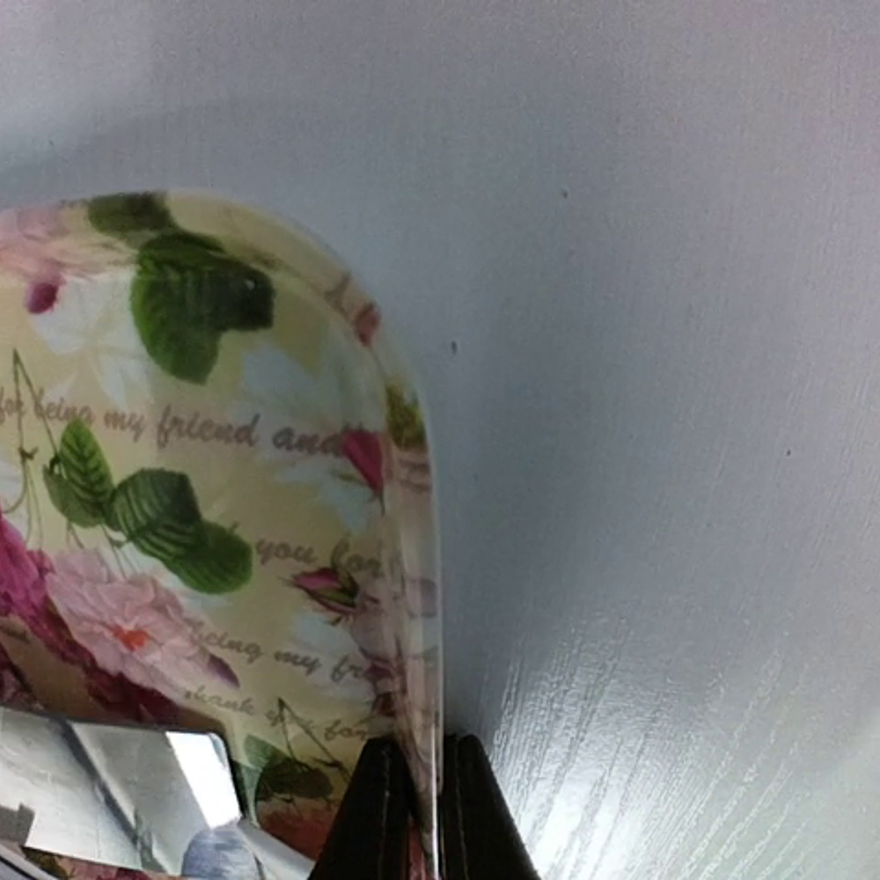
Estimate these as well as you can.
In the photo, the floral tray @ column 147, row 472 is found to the left of the gripper.
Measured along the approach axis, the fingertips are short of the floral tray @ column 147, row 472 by 0.009m.
